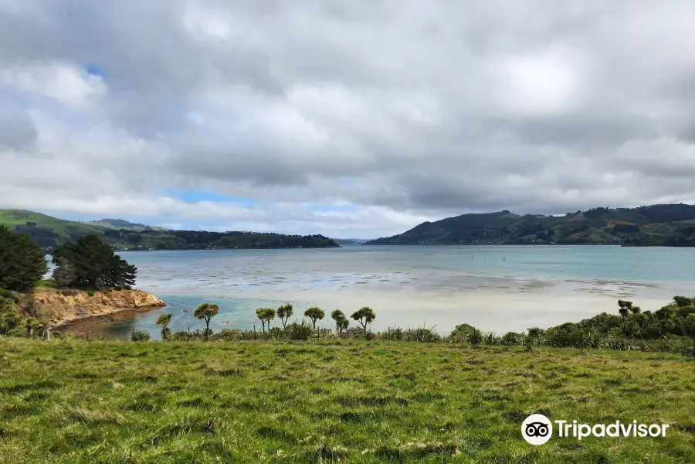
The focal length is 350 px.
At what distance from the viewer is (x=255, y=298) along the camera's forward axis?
261 ft

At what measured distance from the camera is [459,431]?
30.0 feet

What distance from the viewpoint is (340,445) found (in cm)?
786

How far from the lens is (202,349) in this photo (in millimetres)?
23922

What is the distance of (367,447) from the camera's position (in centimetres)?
789

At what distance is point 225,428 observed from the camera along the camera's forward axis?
856cm

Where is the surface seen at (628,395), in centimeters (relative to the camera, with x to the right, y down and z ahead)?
(1027, 596, 1284)

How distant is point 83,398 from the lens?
1041 cm

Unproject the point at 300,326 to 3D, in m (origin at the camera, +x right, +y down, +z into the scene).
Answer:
(-5.30, 10.74, 39.94)

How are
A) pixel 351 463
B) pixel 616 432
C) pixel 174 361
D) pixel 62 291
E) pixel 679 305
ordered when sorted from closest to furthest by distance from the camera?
pixel 351 463 → pixel 616 432 → pixel 174 361 → pixel 679 305 → pixel 62 291

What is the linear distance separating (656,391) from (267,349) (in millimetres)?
20220

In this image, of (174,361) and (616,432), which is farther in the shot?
(174,361)

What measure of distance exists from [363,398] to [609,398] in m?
8.70

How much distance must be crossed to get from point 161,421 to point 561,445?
9.82 meters

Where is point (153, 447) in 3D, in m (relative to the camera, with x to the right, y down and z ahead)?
(-3.99, 4.42, 7.23)

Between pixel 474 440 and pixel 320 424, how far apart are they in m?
3.87

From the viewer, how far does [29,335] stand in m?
34.8

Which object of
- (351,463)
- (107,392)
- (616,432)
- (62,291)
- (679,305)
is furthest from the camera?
(62,291)

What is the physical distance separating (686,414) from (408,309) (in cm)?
5367

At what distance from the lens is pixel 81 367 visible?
1527 cm

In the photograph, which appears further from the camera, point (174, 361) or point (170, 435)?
point (174, 361)

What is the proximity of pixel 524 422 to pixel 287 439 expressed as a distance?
21.6 ft

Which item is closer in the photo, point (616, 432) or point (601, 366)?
point (616, 432)
